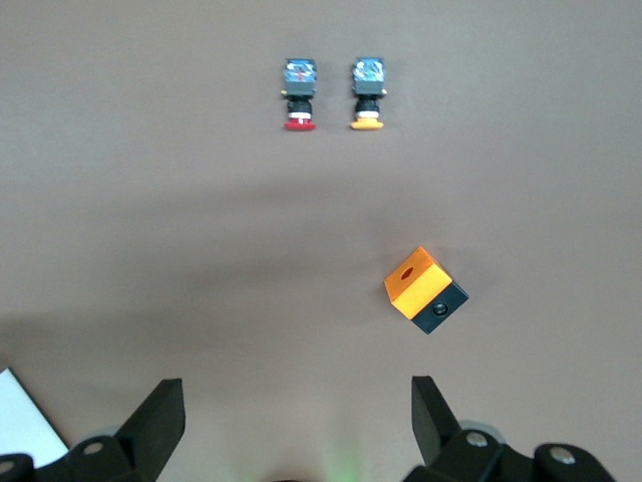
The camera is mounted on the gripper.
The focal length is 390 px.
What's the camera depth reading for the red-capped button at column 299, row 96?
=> approximately 0.456 m
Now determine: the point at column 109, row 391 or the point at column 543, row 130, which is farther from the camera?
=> the point at column 109, row 391
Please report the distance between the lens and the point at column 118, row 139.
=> approximately 0.495 m
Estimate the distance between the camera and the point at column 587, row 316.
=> approximately 0.553 m
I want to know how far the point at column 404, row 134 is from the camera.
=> approximately 0.487 m
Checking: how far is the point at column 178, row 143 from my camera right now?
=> approximately 0.496 m
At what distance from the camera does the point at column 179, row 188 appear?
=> approximately 0.513 m
